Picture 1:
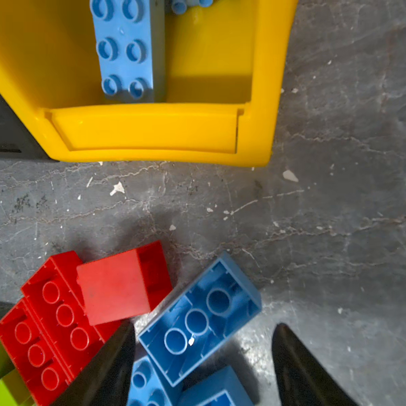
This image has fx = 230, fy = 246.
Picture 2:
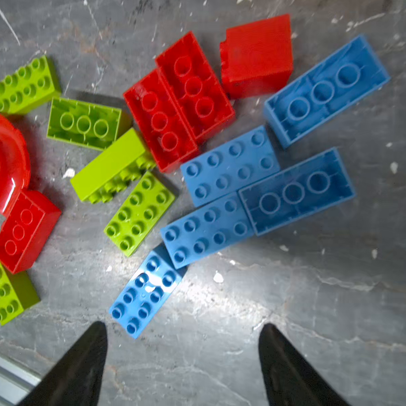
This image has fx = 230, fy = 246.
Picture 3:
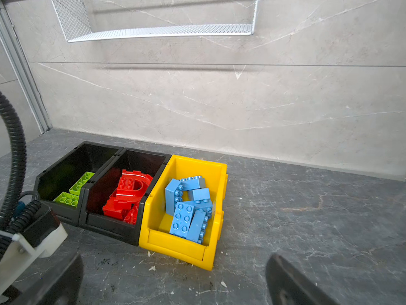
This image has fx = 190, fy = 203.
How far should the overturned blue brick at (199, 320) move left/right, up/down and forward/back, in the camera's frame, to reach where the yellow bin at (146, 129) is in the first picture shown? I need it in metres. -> left by 0.024, then up by 0.091, then back by 0.017
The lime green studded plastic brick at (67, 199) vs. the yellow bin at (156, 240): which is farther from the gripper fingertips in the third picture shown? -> lime green studded plastic brick
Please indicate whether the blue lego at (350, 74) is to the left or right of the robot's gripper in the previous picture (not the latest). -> right
